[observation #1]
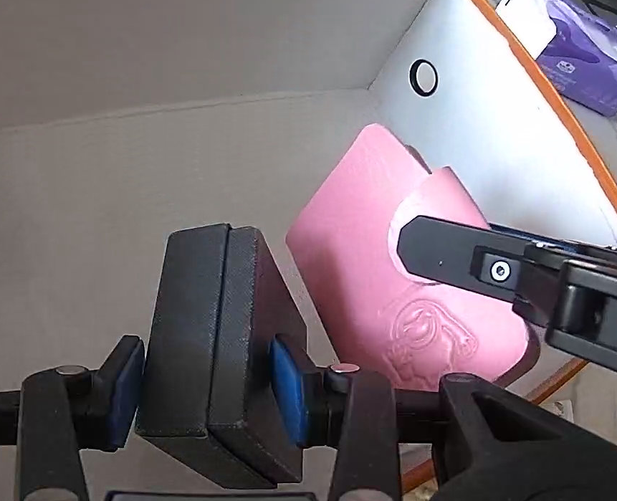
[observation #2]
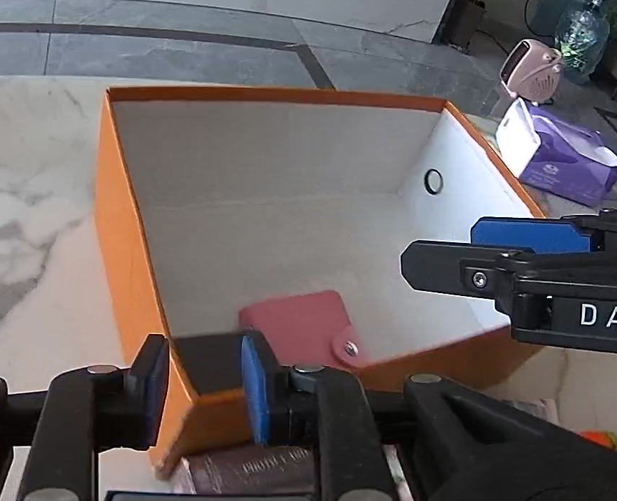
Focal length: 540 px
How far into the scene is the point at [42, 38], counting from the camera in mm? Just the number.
1225
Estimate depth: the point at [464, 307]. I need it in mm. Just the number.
456
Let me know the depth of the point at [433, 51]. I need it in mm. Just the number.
1958
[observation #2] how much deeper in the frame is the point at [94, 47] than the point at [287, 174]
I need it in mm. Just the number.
824
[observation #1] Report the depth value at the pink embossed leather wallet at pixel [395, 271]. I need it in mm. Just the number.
183
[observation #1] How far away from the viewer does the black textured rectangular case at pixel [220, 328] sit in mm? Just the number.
129
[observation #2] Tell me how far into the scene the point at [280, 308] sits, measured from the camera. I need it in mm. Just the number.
365
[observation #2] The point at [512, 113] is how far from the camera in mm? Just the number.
666
